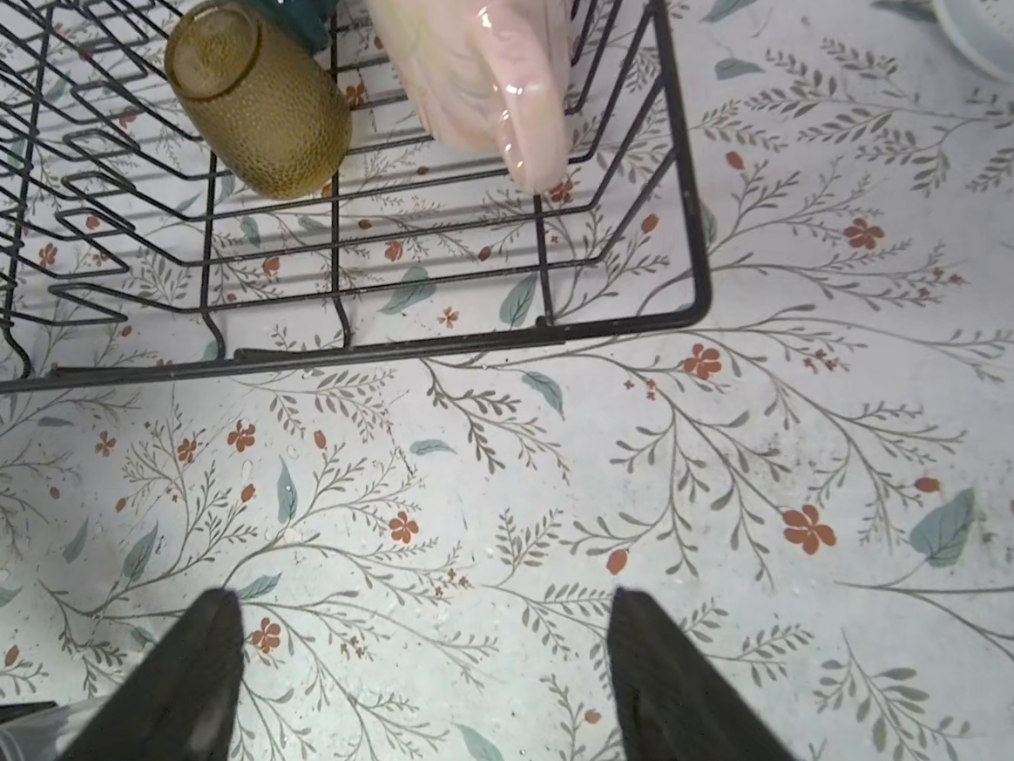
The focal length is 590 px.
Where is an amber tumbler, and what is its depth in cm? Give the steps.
Pixel: (260, 99)
Edges: (208, 144), (304, 51)
Size in pixels = sqrt((304 - 208)^2 + (144 - 51)^2) = 134 px
True size ≈ 6.2 cm
Depth = focal length * true size / size in pixels = 590 * 6.2 / 134 = 27.3 cm
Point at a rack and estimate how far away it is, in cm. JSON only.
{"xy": [16, 234], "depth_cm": 39.8}
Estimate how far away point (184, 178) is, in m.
0.385
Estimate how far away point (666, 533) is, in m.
0.264
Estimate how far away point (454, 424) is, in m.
0.301
